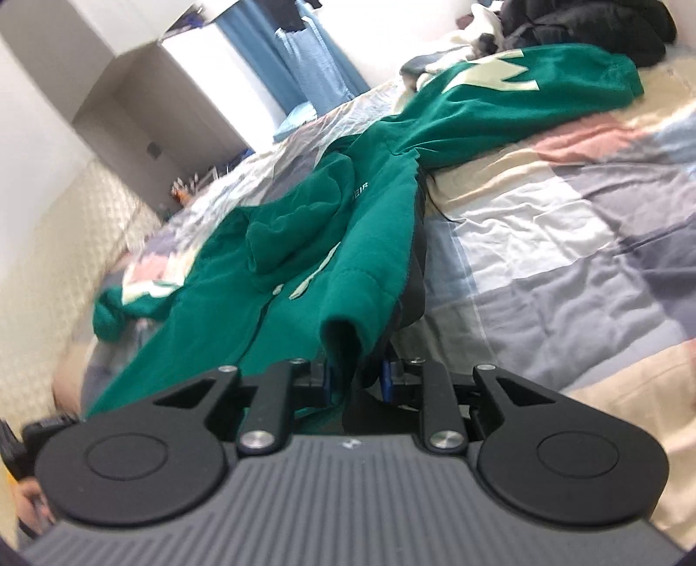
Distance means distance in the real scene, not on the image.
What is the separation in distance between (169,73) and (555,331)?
183.0 cm

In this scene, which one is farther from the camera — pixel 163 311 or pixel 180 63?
pixel 180 63

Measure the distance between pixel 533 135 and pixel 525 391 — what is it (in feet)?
1.547

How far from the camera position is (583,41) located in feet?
1.175

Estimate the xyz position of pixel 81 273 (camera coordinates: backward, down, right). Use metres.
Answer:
(-0.939, 0.012, -1.081)

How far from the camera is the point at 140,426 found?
5.1 cm

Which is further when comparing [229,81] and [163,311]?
[229,81]

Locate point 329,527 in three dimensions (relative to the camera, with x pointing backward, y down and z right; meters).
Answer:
(-0.036, 0.038, -0.004)

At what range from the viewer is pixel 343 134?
780 millimetres

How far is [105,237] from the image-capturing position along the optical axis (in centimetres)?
107.5

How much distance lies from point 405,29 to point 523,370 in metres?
2.405

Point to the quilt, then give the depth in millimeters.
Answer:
[565, 243], 298 millimeters

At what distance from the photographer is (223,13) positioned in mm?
1563

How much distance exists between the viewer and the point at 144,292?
0.737m

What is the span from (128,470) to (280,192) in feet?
2.603

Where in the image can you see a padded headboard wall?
[52,252]

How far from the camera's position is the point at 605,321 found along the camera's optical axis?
229 millimetres

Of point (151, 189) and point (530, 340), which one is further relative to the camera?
point (151, 189)

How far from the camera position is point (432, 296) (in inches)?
14.05
